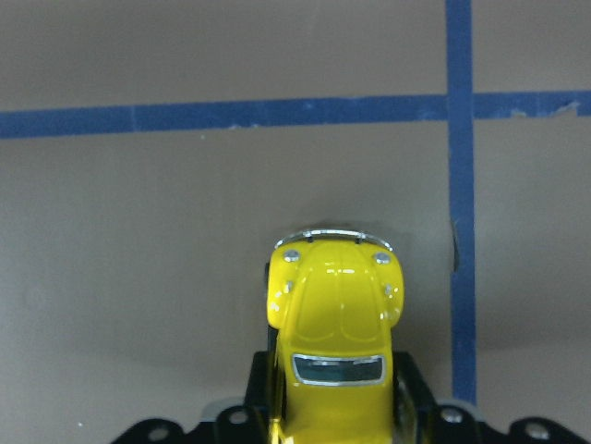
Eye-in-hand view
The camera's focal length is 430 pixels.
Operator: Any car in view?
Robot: yes
